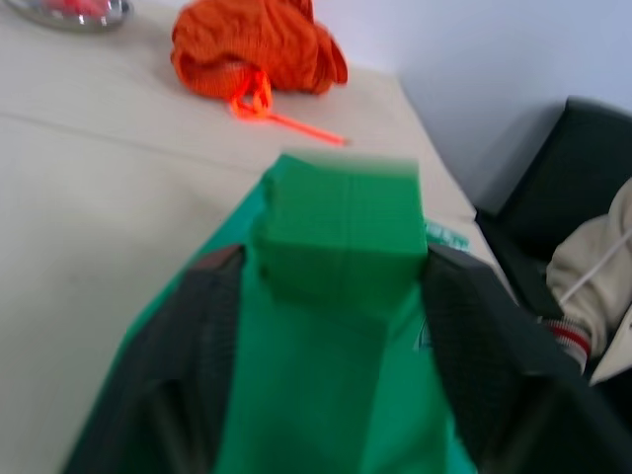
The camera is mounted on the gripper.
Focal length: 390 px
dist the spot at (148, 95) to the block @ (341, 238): 0.345 m
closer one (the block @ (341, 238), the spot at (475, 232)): the block @ (341, 238)
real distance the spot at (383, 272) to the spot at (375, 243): 0.009 m
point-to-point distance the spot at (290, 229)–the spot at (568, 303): 0.693 m
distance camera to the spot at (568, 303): 0.635 m
